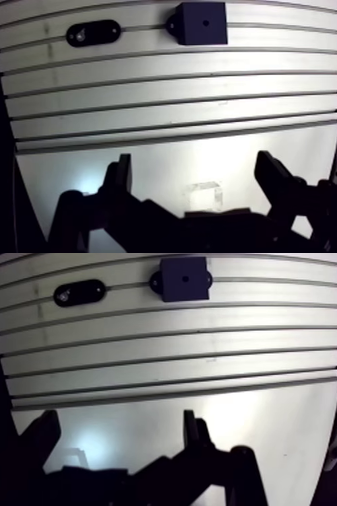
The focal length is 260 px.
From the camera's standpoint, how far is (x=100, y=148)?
0.517 metres

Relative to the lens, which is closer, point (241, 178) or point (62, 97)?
point (62, 97)

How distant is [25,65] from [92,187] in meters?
0.299

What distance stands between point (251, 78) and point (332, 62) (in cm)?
23.5

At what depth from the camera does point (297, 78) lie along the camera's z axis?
0.529 metres

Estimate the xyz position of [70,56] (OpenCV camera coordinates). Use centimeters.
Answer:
(-18.6, -13.5, 46.0)

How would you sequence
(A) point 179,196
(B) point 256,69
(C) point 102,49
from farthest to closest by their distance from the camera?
(A) point 179,196, (B) point 256,69, (C) point 102,49

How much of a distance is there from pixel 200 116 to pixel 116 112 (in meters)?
0.173

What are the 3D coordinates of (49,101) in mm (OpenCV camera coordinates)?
(-239, -52, 484)

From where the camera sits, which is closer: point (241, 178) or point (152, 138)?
point (152, 138)

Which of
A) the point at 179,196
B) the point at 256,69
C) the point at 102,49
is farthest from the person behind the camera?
the point at 179,196

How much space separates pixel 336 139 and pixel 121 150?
55.0 cm

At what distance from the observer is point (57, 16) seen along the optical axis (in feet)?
1.412

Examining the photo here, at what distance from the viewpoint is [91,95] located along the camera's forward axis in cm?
49.1

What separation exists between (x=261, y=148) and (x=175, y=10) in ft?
1.145

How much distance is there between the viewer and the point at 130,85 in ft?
1.618

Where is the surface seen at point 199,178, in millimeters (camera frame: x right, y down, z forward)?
(70, 117, 570)

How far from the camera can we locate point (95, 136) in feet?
1.707

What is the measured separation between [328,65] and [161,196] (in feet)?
1.675

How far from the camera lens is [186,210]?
0.595 meters

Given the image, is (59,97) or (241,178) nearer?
(59,97)

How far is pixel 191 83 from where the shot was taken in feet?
1.662

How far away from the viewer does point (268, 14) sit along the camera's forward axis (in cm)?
47.4
